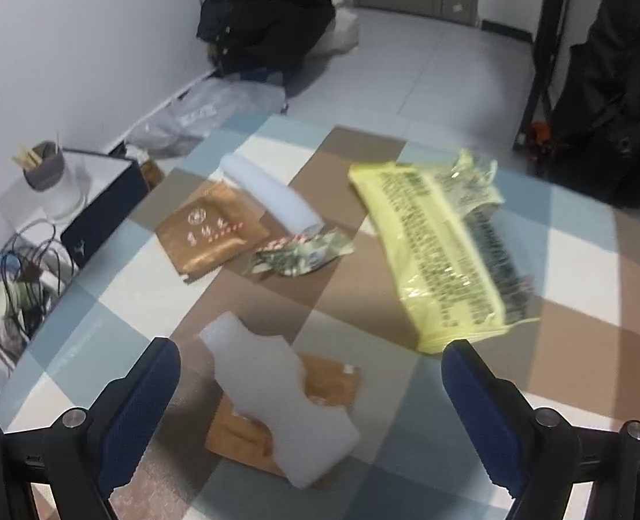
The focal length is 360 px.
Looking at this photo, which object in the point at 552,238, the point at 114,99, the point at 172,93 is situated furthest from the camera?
the point at 172,93

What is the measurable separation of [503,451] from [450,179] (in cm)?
18.6

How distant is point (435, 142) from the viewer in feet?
3.124

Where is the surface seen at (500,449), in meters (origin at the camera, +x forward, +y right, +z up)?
(0.067, 0.042, -0.045)

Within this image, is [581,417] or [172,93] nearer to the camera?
[581,417]

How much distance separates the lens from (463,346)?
0.100m

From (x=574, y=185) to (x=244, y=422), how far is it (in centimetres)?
47.9

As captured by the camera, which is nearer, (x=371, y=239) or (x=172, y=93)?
(x=371, y=239)

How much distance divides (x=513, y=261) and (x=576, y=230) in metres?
0.068

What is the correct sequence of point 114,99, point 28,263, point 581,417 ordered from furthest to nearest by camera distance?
point 114,99
point 28,263
point 581,417

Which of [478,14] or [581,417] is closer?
[581,417]

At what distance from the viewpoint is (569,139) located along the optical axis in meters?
0.361

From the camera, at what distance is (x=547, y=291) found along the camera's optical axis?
0.605 ft

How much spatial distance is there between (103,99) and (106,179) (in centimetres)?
29.0

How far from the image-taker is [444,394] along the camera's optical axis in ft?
0.516

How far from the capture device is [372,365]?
0.556ft

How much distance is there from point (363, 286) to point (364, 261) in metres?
0.017

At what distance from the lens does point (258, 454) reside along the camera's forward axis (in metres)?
0.144

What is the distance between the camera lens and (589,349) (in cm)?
15.9

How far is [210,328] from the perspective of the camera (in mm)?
160

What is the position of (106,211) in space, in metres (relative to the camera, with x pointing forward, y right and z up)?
(0.604, -0.418, 0.091)

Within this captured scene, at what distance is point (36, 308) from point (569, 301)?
0.817 m

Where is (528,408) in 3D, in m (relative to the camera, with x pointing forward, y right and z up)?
(0.071, 0.051, -0.037)
